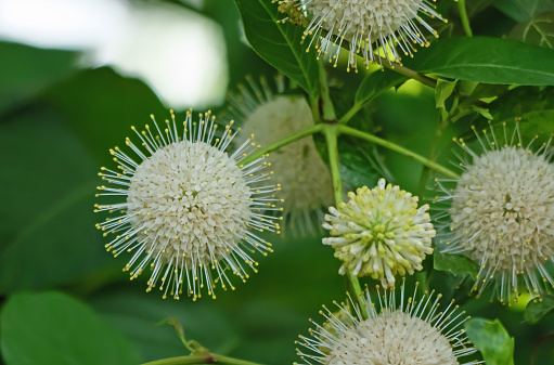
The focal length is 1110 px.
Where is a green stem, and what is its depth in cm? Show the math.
Pixel: (338, 198)
Endpoints: (327, 125), (364, 317)
Size in the image = sqrt((364 - 327)^2 + (317 - 125)^2) = 196 px
Physical size ≈ 3.8 cm
Distance from the camera = focal length * physical size / size in the image = 1110 * 3.8 / 196 = 21.5 cm
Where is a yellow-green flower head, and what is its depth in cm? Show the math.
Pixel: (379, 233)
Endpoints: (323, 226), (434, 236)
Size in the image = sqrt((434 - 323)^2 + (236 - 226)^2) = 111 px
Physical size ≈ 2.0 cm
Distance from the camera = focal length * physical size / size in the image = 1110 * 2.0 / 111 = 20.0 cm
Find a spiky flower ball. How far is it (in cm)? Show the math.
Pixel: (187, 207)
Endpoints: (167, 120), (213, 296)
Size in the image = sqrt((213 - 167)^2 + (296 - 120)^2) = 182 px
Physical size ≈ 3.5 cm
Distance from the camera = focal length * physical size / size in the image = 1110 * 3.5 / 182 = 21.3 cm
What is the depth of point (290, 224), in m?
0.252
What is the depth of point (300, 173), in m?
0.242
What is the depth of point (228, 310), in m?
0.316
